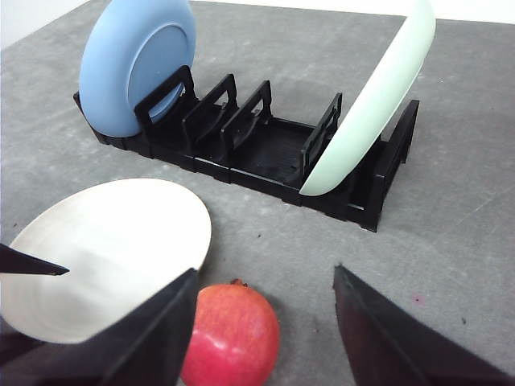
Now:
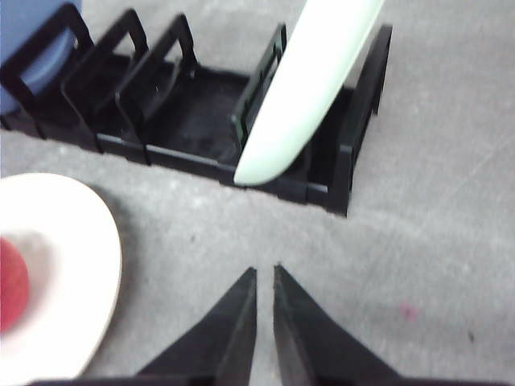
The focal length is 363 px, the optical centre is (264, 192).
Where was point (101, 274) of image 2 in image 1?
[192, 252]
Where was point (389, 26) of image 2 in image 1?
[417, 101]
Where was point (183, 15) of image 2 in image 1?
[268, 82]
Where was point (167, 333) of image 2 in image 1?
hidden
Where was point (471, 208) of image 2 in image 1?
[472, 234]
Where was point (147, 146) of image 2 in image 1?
[231, 169]
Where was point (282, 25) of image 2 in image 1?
[340, 93]
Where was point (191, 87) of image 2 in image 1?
[263, 131]
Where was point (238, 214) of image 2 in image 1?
[294, 222]
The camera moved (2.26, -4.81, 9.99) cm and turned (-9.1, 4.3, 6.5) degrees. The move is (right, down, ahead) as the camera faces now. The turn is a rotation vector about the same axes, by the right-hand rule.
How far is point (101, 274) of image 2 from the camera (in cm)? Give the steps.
Match in image 1: (192, 252)
Lens distortion: small
Corrected for the turn = (192, 252) rotated by (9.1, -4.3, -6.5) degrees = (169, 204)
Parallax in y = 204 - 274 = -70 px
Pixels from centre = 204 - 192 = 12 px
Depth = (focal length · move down - pixels from centre · move ahead) / parallax = (363 · (-4.81) - 12 · 9.99) / (-70) = (-1746.03 - 119.88) / (-70) = -1865.91 / (-70) = 26.7 cm
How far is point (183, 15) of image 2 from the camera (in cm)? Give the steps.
Match in image 1: (268, 82)
Lens distortion: small
Corrected for the turn = (268, 82) rotated by (9.1, -4.3, -6.5) degrees = (223, 17)
Parallax in x = 223 - 183 = 40 px
Pixels from centre = 223 - 264 = -41 px
Depth = (focal length · move right - pixels from centre · move ahead) / parallax = (363 · 2.26 - (-41) · 9.99) / 40 = (820.38 - (-409.59)) / 40 = 1229.97 / 40 = 30.7 cm
